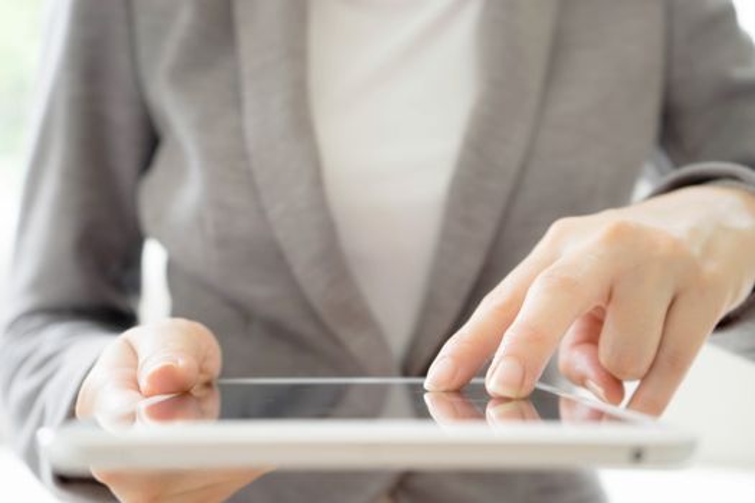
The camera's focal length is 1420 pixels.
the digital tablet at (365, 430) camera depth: 14.8in
